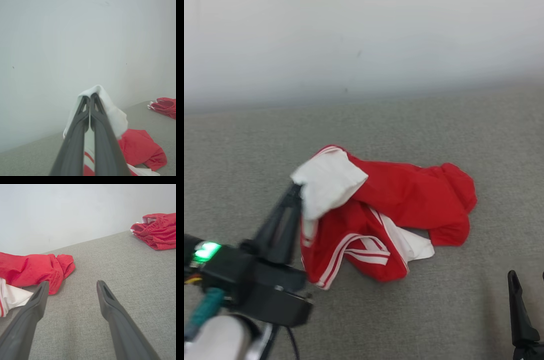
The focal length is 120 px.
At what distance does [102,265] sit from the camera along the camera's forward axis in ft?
0.894

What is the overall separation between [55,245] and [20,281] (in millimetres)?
422

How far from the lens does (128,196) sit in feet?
1.809

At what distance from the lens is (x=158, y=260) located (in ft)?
0.831

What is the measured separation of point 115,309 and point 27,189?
612mm

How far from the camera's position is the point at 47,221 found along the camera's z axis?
55.6cm

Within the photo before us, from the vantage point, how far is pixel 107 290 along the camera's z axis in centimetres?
9.9

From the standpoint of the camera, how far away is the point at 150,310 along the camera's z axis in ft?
0.548

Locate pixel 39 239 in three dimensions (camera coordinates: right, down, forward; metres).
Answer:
(-0.244, -0.162, 0.590)

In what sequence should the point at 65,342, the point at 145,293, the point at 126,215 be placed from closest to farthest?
1. the point at 65,342
2. the point at 145,293
3. the point at 126,215

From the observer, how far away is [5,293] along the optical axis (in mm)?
193

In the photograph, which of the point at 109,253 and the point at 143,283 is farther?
the point at 109,253

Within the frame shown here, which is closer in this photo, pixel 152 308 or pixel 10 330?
pixel 10 330

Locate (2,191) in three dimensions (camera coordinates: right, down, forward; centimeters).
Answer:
(-35.4, -33.7, 47.5)

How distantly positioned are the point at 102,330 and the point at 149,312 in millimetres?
70

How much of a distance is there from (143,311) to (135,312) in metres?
0.012

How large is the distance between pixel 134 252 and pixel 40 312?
0.266m

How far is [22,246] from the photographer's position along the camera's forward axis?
59.3 cm

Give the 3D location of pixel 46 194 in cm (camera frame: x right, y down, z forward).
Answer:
(-17.3, -32.7, 50.5)

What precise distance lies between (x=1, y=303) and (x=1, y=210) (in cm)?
52.1

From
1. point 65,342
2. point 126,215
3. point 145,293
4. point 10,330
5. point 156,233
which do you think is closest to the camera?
point 10,330

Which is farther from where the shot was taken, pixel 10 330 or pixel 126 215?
pixel 126 215

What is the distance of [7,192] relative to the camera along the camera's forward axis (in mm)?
478
